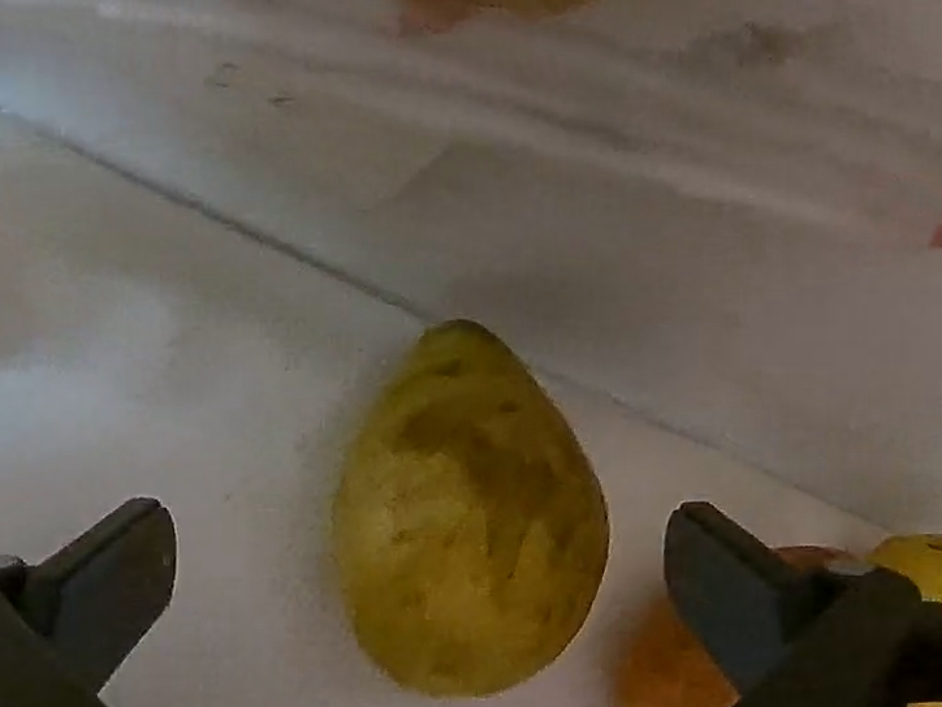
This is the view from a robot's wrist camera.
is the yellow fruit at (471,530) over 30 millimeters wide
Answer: yes
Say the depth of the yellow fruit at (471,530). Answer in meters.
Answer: 0.153
